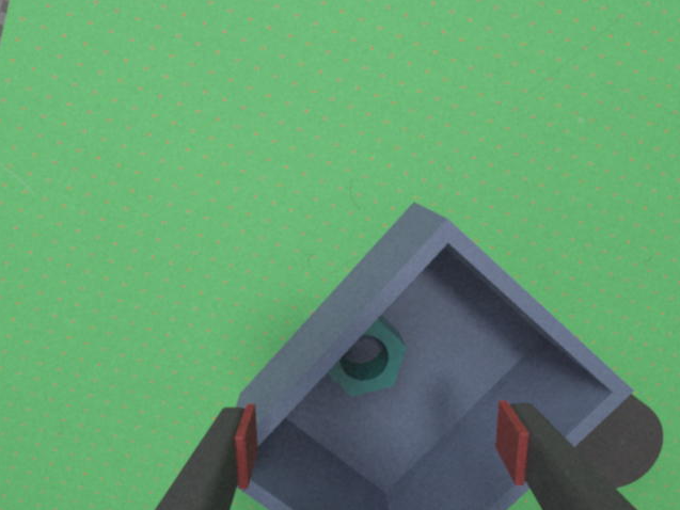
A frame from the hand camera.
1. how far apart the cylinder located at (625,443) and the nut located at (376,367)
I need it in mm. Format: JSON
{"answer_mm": 115}
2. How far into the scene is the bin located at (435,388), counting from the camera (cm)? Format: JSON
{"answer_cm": 21.8}
